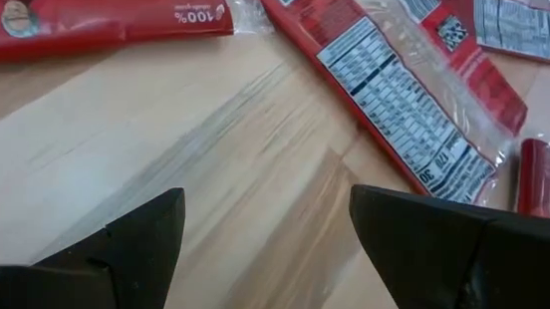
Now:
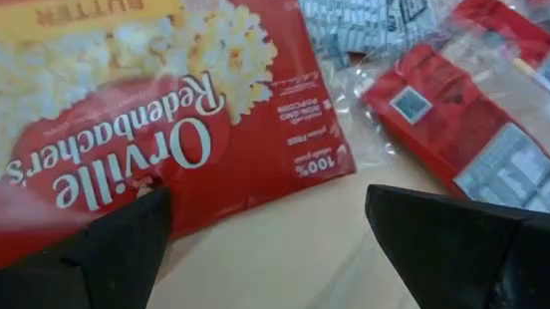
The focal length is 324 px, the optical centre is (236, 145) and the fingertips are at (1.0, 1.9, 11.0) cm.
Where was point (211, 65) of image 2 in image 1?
out of view
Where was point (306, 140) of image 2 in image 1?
out of view
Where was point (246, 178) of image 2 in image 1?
[128, 15]
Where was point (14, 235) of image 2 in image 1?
out of view
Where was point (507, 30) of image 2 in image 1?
out of view
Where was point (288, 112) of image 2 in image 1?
out of view
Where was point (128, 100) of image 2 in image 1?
out of view
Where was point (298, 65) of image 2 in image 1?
out of view
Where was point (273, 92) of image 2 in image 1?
out of view
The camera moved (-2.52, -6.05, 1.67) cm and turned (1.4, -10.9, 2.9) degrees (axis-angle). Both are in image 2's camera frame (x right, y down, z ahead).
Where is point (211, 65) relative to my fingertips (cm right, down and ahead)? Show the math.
Match in image 1: out of view, so can't triangulate
Depth ≈ 12.5 cm
Right of the camera = (x - centre x) * depth / focal length = (211 - 236) * 12.5 / 324 = -1.0 cm
Down from the camera = (y - centre y) * depth / focal length = (65 - 145) * 12.5 / 324 = -3.1 cm
From the fingertips = (right, down, depth) - fingertips = (-1.0, -3.1, 12.5) - (1.0, 1.9, 11.0) = (-2.0, -5.0, 1.5) cm
Between the fingers? no
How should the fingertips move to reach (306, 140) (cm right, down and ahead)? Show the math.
Match in image 1: out of view, so can't triangulate
Depth ≈ 12.8 cm
Right of the camera = (x - centre x) * depth / focal length = (306 - 236) * 12.8 / 324 = 2.8 cm
Down from the camera = (y - centre y) * depth / focal length = (140 - 145) * 12.8 / 324 = -0.2 cm
From the fingertips = (right, down, depth) - fingertips = (2.8, -0.2, 12.8) - (1.0, 1.9, 11.0) = (1.8, -2.1, 1.8) cm
Between the fingers? no
